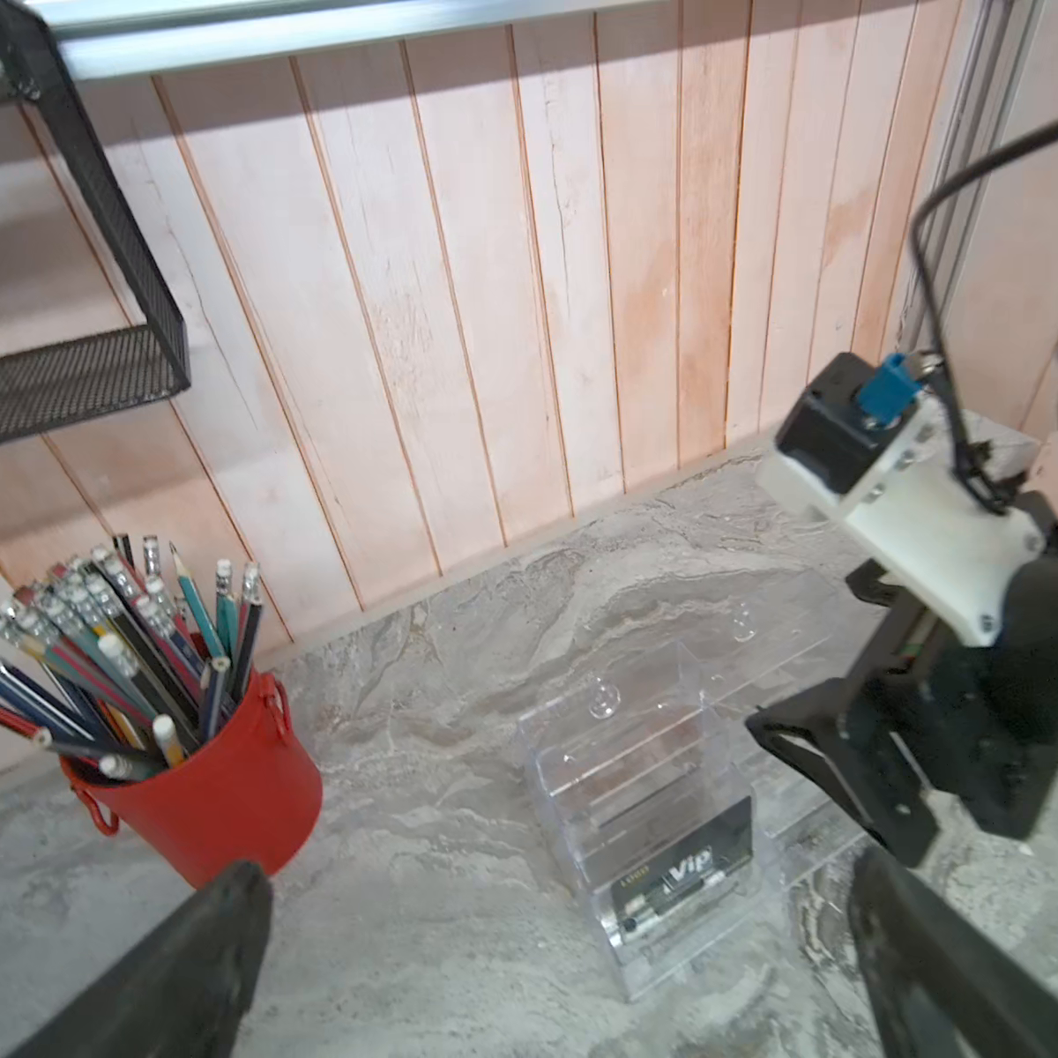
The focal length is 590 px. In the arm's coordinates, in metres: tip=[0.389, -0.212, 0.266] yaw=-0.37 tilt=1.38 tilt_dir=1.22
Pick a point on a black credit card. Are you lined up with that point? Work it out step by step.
Black credit card: pixel (688, 872)
Spot straight below the gripper: below the picture
Gap right in the picture ≈ 0.044 m
Gap up in the picture ≈ 0.102 m
Picture right, in the arm's axes = (cos(yaw), sin(yaw)) = (cos(-0.37), sin(-0.37)) = (0.932, -0.362)
Picture up, in the arm's axes = (-sin(yaw), cos(yaw)) = (0.362, 0.932)
Move = gap right * picture right + gap up * picture up = 0.044 * (0.932, -0.362) + 0.102 * (0.362, 0.932) = (0.078, 0.079) m
Goal = tip + move = (0.389, -0.212) + (0.078, 0.079) = (0.467, -0.133) m
Distance to move = sqrt(0.078^2 + 0.079^2) = 0.111 m
Lined up (within 0.02 m)? 0.111 >= 0.02, so no
